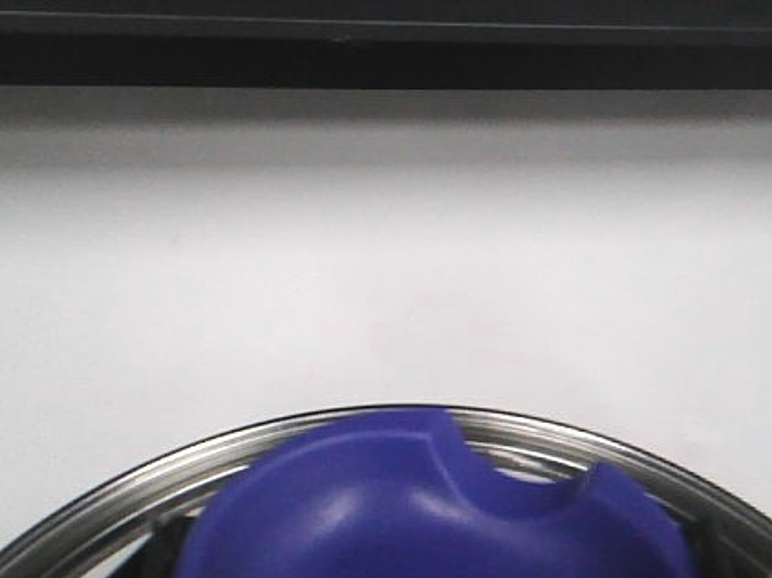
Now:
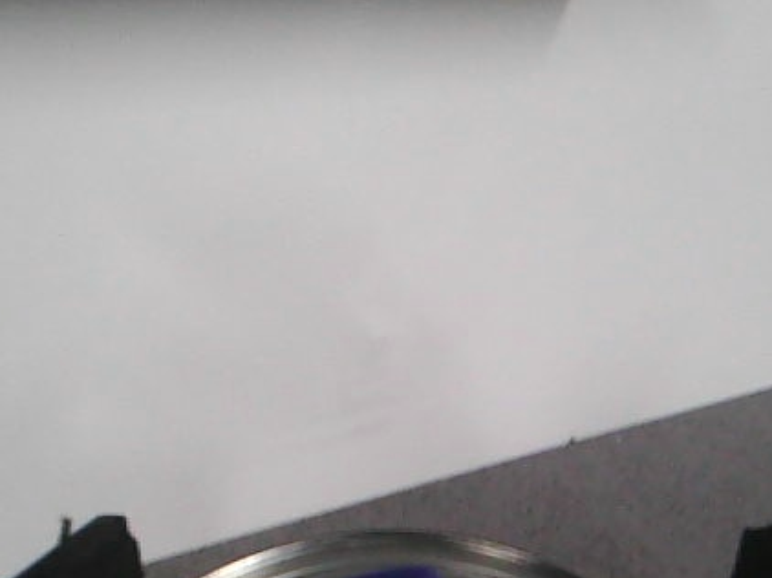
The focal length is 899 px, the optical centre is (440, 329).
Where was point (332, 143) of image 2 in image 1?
[682, 279]
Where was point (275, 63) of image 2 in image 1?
[646, 213]
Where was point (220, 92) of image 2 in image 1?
[599, 236]
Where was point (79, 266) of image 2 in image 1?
[471, 370]
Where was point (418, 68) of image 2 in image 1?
[764, 218]
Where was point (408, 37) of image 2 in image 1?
[759, 192]
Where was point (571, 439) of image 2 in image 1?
out of view
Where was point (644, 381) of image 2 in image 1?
out of view
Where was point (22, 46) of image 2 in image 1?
[464, 202]
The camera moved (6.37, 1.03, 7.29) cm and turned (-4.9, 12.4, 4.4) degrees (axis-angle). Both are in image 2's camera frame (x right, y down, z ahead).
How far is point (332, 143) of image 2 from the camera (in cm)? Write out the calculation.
Match in image 1: (682, 279)
Lens distortion: small
Without the rotation = (682, 279) rotated by (4.9, -12.4, -4.4) degrees = (476, 193)
Parallax in x = 476 - 332 = 144 px
Pixels from centre = 476 - 440 = 36 px
Depth = (focal length × move right - pixels from centre × move ahead) / parallax = (899 × 6.37 - 36 × 7.29) / 144 = (5726.63 - 262.44) / 144 = 5464.19 / 144 = 37.9 cm
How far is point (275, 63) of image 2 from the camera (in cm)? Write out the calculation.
Match in image 1: (646, 213)
Lens distortion: small
Without the rotation = (646, 213) rotated by (4.9, -12.4, -4.4) degrees = (437, 129)
Parallax in x = 437 - 275 = 162 px
Pixels from centre = 437 - 440 = -3 px
Depth = (focal length × move right - pixels from centre × move ahead) / parallax = (899 × 6.37 - (-3) × 7.29) / 162 = (5726.63 - (-21.87)) / 162 = 5748.5 / 162 = 35.5 cm
